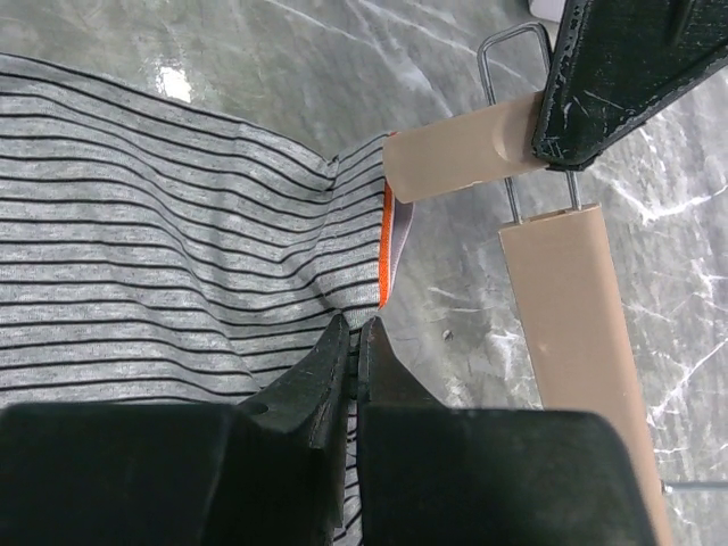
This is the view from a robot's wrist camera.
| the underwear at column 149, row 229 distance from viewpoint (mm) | 144 |
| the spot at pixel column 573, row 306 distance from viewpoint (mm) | 131 |
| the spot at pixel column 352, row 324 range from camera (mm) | 137 |
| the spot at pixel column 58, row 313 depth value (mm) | 130 |
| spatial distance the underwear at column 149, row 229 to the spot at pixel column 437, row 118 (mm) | 140 |
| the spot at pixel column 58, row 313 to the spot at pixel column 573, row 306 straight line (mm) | 151 |
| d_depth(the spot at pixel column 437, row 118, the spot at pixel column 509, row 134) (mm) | 96 |
